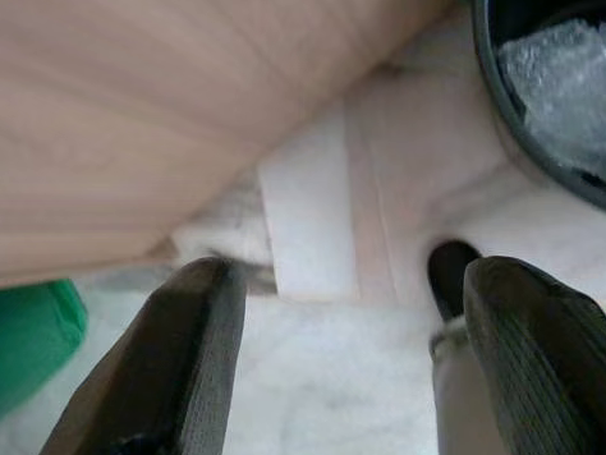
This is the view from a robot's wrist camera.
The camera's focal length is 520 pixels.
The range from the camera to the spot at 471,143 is 61.9 centimetres.
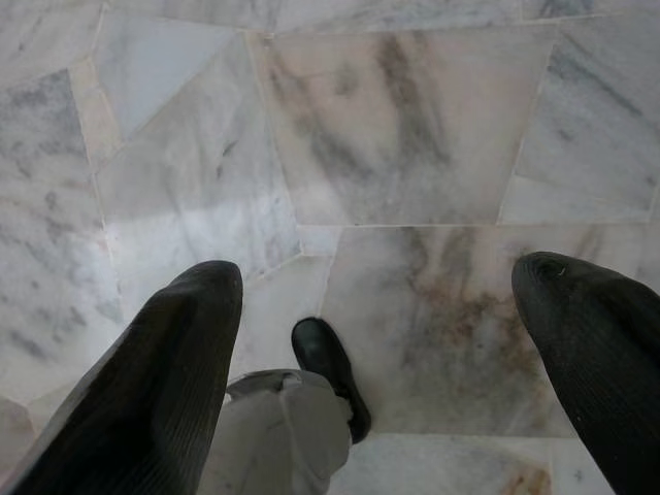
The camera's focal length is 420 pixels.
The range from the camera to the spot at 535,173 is 64.1 centimetres.
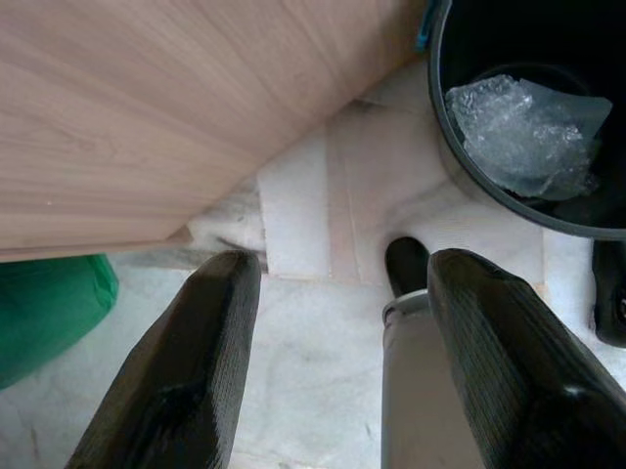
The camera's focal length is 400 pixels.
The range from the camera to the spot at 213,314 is 6.7 centimetres.
